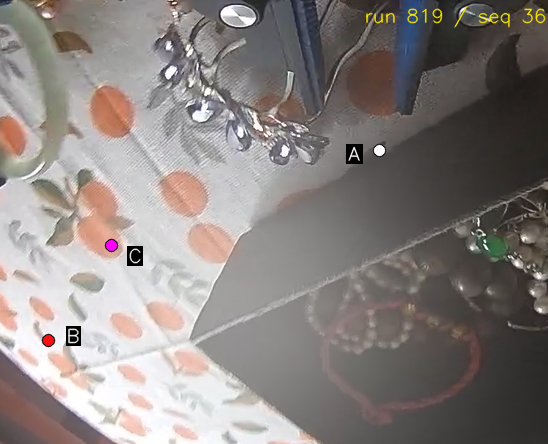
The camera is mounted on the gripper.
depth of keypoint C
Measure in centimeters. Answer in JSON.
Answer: {"value_cm": 20.5}
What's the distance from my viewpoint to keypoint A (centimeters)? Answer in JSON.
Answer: {"value_cm": 14.1}
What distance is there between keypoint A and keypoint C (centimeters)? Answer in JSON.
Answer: {"value_cm": 13.3}
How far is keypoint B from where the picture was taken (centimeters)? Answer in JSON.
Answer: {"value_cm": 28.6}
